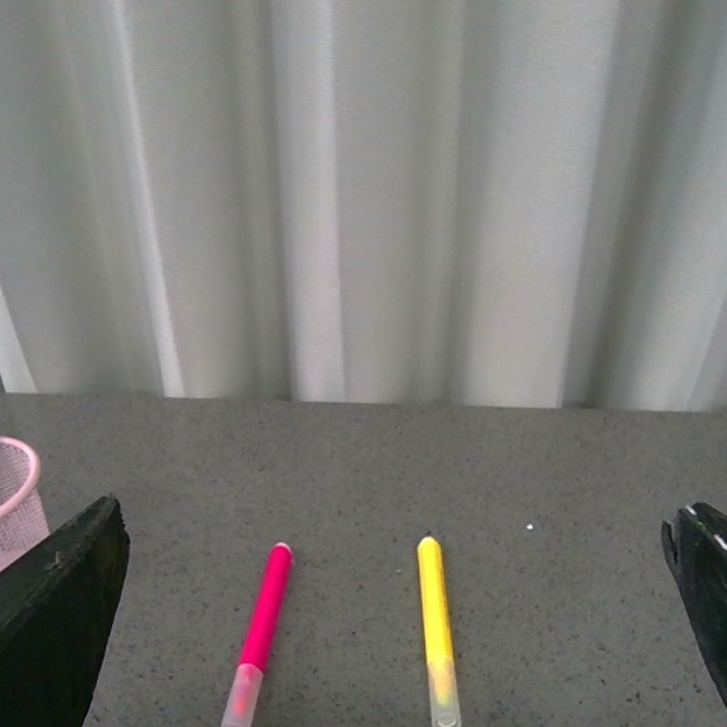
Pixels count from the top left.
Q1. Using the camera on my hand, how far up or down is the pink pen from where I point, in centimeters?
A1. down: 26.1

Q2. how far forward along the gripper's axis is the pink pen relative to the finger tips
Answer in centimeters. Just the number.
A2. 17.7

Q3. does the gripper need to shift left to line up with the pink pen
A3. Yep

